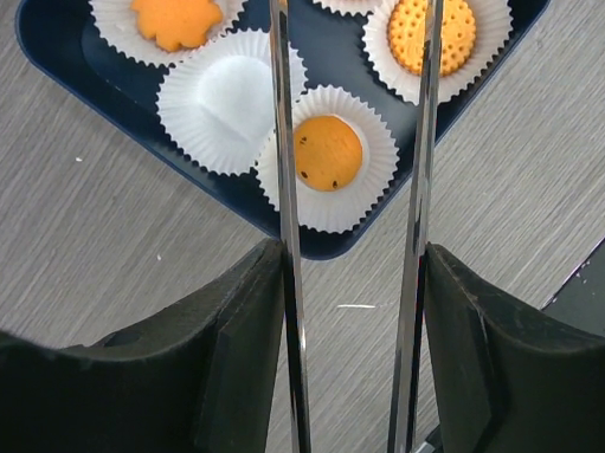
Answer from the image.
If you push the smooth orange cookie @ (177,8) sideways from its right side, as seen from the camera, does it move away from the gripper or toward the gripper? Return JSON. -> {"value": "away from the gripper"}
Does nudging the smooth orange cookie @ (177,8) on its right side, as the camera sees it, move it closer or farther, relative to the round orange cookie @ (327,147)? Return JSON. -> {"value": "farther"}
